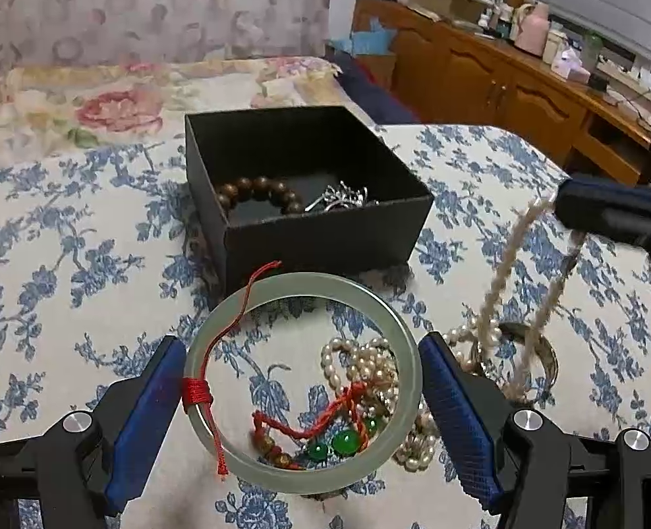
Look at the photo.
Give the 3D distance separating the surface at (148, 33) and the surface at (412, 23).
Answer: 1.32m
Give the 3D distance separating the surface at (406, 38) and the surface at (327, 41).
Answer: 0.48m
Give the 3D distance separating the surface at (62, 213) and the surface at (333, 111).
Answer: 0.23m
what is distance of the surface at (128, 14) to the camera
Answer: 1.53m
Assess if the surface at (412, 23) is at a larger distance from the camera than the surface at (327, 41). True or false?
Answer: false
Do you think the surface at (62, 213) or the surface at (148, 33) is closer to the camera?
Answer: the surface at (62, 213)
